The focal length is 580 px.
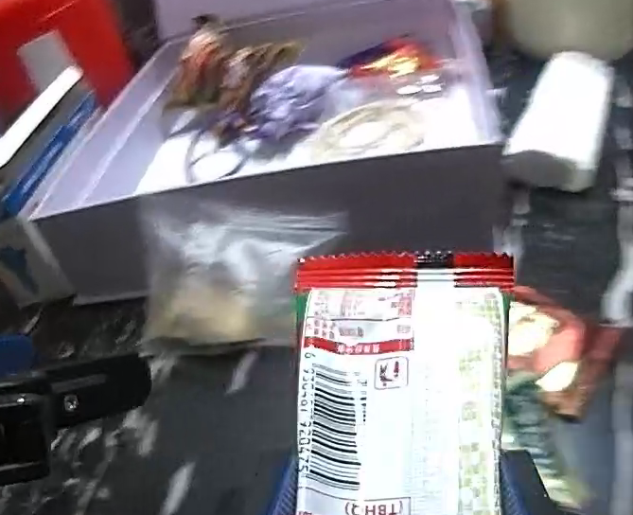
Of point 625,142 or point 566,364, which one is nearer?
point 566,364

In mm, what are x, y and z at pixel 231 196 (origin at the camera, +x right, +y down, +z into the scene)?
(-36, -26, 244)

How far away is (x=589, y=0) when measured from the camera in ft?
1.065

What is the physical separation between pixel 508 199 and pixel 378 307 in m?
0.163

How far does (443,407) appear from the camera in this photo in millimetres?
122

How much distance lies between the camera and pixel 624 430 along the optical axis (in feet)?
0.567

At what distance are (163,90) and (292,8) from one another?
0.111 metres

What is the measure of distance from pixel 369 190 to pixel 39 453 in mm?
161

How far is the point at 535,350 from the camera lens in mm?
195

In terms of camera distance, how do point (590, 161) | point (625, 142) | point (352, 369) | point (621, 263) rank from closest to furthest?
1. point (352, 369)
2. point (621, 263)
3. point (590, 161)
4. point (625, 142)

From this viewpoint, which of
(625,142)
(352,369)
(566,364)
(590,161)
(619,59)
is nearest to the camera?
(352,369)

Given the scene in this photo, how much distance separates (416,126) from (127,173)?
18.5cm

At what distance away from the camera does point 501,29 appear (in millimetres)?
397

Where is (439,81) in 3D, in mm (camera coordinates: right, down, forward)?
(68, -102, 321)

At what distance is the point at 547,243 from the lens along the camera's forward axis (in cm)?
24.9

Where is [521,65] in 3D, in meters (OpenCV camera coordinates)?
(0.142, -0.140, 0.382)

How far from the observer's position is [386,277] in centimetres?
14.7

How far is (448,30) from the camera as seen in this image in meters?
0.389

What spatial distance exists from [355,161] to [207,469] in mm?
130

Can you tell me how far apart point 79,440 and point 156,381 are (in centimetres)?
4.4

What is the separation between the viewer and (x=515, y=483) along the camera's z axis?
9.9 centimetres

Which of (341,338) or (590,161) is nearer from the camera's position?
(341,338)

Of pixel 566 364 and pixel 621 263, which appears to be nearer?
pixel 566 364
